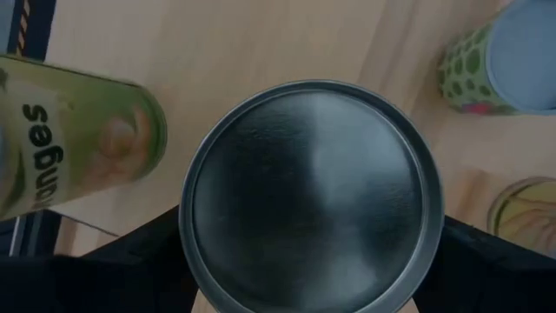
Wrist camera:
Query: Taking depth into account, what's the distance between point column 284, row 188 and point column 9, row 190? Tell me briefly.
Result: roughly 0.087 m
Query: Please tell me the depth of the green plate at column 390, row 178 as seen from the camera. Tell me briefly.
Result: I can't spot any green plate.
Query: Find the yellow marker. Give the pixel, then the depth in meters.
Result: I'd need a view that shows the yellow marker, and this one doesn't.
Query: Please report the distance between the lens and the held can at column 311, row 196. Tell me briefly.
Result: It's roughly 0.065 m from the lens.
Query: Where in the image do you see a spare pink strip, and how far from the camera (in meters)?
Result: This photo doesn't show any spare pink strip.
